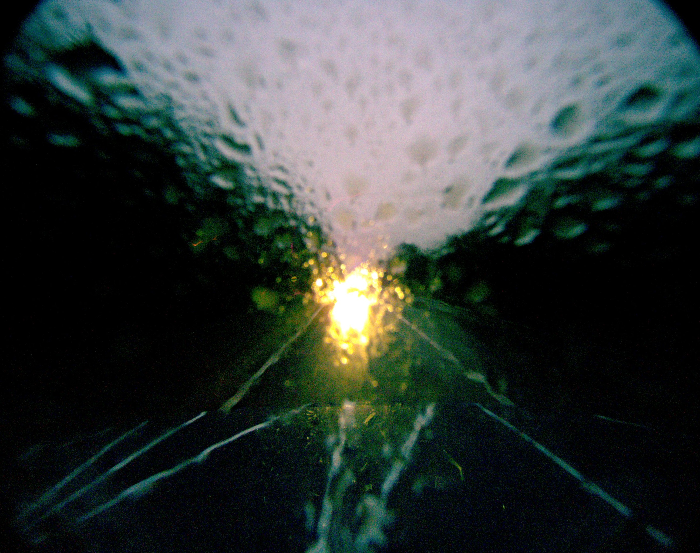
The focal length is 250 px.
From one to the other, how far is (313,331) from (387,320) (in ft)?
9.77

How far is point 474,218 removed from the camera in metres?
36.0

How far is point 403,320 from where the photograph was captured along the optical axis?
29.7 feet

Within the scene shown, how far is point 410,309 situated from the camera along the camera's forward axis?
12.3m

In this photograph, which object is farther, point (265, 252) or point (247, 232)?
point (265, 252)

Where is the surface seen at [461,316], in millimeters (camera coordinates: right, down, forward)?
(4452, 1480, 9907)

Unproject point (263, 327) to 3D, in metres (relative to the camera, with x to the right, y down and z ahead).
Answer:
(-3.34, 1.82, 9.33)

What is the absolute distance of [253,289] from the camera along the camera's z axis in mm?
22930

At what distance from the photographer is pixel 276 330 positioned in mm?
8310

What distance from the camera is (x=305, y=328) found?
818 centimetres

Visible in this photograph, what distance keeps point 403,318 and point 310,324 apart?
11.7ft

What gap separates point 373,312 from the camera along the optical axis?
450 inches

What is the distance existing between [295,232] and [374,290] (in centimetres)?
1633

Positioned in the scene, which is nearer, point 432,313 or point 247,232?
point 432,313

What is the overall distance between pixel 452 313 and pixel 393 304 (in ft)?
13.3

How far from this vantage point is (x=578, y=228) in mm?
11919

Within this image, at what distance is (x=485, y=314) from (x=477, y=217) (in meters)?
28.3

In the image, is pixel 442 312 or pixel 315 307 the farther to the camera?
pixel 315 307

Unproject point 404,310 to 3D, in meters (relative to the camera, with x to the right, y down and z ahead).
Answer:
(2.51, 1.49, 11.70)

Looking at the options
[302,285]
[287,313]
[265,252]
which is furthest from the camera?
[302,285]

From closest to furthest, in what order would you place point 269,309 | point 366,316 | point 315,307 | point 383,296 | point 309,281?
point 366,316, point 315,307, point 269,309, point 383,296, point 309,281

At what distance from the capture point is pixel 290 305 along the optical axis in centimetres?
1662

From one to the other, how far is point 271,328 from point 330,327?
7.71 ft
